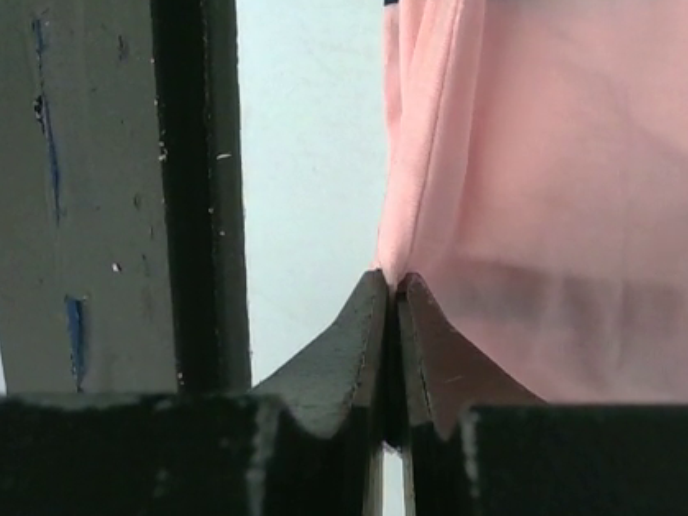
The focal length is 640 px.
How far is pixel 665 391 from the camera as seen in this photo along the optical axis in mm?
156

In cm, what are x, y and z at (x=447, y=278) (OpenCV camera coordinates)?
(2.9, 0.6, 17.7)

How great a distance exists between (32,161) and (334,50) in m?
0.15

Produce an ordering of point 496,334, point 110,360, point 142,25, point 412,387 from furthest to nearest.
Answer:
1. point 110,360
2. point 142,25
3. point 496,334
4. point 412,387

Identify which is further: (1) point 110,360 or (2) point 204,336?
(1) point 110,360

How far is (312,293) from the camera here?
0.22 meters

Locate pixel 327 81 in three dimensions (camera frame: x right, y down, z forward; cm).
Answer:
(-0.5, -5.3, 19.1)

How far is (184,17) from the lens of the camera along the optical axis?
22.2cm

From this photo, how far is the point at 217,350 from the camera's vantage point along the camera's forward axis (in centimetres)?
26.8

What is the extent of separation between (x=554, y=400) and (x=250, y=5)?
14.8 cm

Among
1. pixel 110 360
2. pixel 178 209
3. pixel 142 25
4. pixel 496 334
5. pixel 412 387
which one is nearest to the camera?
pixel 412 387

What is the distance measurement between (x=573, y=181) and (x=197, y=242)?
0.15 m

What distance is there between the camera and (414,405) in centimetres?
7.8

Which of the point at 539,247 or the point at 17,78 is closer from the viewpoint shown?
the point at 539,247

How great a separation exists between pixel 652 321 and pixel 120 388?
220 mm

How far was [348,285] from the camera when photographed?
20.7 centimetres

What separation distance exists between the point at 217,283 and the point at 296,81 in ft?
0.32

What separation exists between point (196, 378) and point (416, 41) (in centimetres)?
16.9

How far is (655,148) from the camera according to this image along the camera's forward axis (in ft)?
0.47

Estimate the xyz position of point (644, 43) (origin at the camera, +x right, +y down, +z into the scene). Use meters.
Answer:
(0.068, -0.049, 0.138)

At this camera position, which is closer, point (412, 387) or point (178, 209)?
point (412, 387)

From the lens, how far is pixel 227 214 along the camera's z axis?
248 millimetres

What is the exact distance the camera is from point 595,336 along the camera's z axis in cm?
16.2
